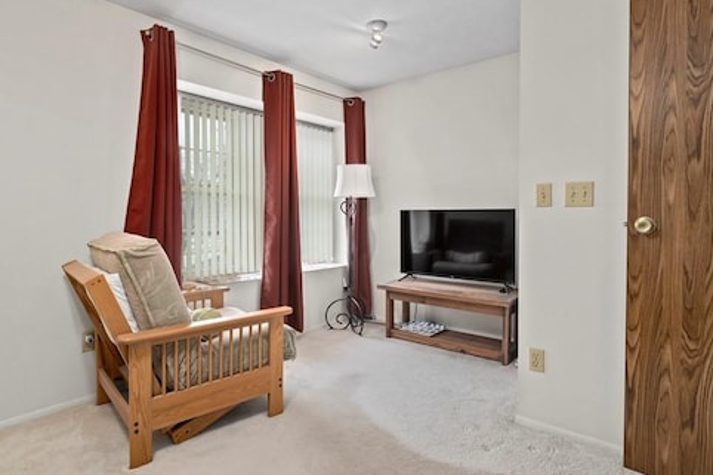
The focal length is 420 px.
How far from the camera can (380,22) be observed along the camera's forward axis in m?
2.82

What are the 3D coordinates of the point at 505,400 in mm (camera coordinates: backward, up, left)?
(-2602, -943, -851)

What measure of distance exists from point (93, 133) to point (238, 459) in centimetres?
195

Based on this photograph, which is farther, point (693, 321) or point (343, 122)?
point (343, 122)

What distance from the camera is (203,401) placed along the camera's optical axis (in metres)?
1.98

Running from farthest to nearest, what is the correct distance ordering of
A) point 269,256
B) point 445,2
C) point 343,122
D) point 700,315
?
point 343,122 > point 269,256 > point 445,2 > point 700,315

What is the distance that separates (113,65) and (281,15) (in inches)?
43.2

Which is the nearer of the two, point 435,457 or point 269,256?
point 435,457

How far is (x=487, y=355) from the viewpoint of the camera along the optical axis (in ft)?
10.8

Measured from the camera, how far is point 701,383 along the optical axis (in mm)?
1778

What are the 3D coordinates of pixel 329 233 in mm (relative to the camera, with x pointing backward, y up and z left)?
(-4523, 52, 310)

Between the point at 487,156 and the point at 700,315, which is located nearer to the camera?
the point at 700,315

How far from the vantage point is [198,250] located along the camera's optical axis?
3231 mm

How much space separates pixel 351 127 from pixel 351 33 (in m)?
1.36

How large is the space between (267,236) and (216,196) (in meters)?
0.52

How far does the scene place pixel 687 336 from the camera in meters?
1.79

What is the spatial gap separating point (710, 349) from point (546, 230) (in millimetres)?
768

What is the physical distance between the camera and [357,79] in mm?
4028

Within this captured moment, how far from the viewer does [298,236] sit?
361cm

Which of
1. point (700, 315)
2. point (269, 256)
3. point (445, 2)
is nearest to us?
point (700, 315)

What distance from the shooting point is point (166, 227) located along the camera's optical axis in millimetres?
2650

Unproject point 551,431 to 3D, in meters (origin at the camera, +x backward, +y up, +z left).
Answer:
(-2.24, -0.96, -0.95)

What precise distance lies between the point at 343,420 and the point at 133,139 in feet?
6.82
